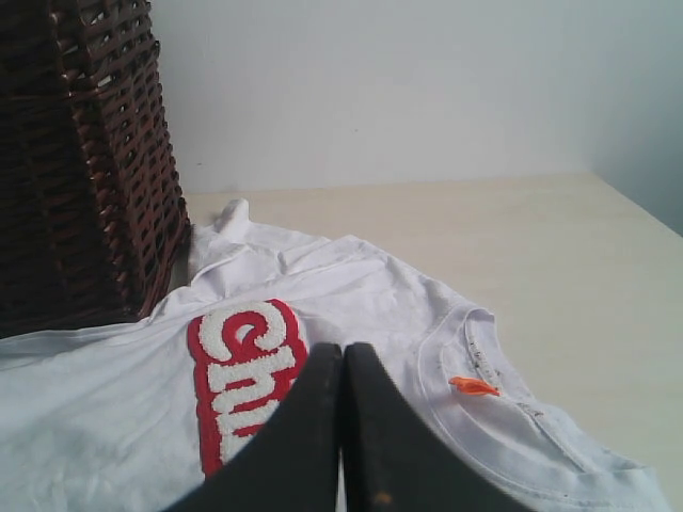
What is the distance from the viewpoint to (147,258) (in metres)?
0.448

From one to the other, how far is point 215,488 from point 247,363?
35.0cm

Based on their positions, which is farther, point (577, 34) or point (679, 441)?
point (577, 34)

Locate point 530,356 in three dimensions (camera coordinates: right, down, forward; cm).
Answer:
(15.1, 9.6, 41.8)

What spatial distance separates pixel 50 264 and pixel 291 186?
37.3 cm

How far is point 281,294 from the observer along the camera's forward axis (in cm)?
47.9

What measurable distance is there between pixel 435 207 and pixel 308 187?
0.178m

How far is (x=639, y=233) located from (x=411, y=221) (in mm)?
254

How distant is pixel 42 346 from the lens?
416 mm

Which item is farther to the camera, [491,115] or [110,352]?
[491,115]

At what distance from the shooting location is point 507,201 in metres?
0.681

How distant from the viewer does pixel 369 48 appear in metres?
0.630

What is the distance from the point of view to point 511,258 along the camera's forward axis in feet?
1.809

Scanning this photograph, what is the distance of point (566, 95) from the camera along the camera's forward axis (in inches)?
26.92

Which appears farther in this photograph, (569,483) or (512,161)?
(512,161)

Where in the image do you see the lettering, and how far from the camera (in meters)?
(243, 368), 0.400 meters

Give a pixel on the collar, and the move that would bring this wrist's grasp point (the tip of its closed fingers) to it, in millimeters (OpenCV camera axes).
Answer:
[480,368], offset (108, 70, 283)

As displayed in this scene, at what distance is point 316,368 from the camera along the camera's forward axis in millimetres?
101

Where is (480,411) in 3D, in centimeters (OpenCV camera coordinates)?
(9.6, 12.0, 36.0)
